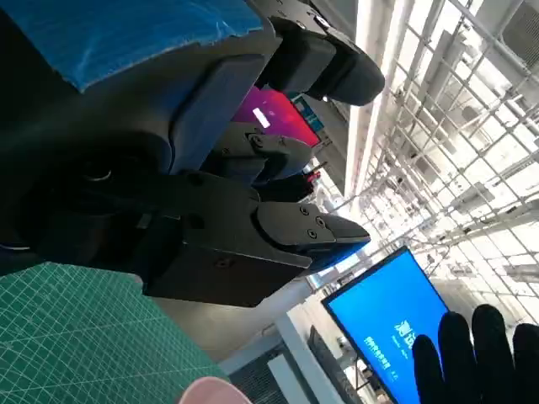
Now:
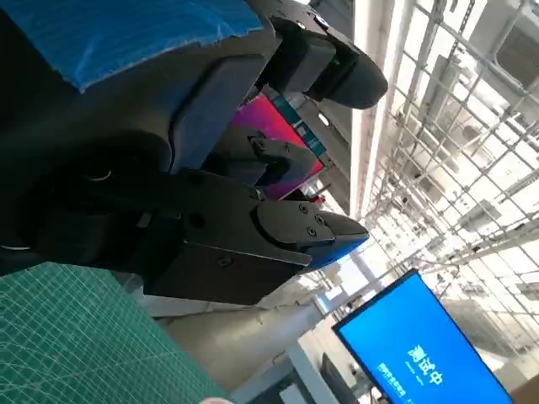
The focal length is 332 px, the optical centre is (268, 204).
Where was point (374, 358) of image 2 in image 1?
[361, 332]
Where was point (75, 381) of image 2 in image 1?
[50, 342]
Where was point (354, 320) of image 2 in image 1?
[343, 295]
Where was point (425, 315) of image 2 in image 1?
[414, 291]
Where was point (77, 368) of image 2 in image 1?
[53, 329]
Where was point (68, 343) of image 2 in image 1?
[44, 304]
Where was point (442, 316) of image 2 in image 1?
[431, 293]
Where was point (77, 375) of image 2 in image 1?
[52, 336]
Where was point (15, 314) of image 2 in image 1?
out of view
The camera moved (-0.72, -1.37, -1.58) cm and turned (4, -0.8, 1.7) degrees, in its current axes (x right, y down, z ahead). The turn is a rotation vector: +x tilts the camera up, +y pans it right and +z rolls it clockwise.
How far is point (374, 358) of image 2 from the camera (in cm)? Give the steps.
Match in image 1: (361, 332)
Lens distortion: small
Without the rotation = (361, 332) rotated by (-4, 0.8, -1.7) degrees = (373, 357)
Shift in x = 373 - 374 = -1 px, too small to triangulate
Depth: about 111.7 cm
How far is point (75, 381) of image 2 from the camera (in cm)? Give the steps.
Match in image 1: (50, 342)
Lens distortion: small
Without the rotation = (50, 342) rotated by (-4, 0.8, -1.7) degrees = (54, 375)
Shift in x = 54 - 75 = -21 px
Pixels from centre = 54 - 268 = -214 px
Depth = (focal length * move right - pixels from centre * move ahead) / shift = (332 * (-0.72) - (-214) * (-1.58)) / (-21) = (-239.04 - 338.12) / (-21) = -577.16 / (-21) = 27.5 cm
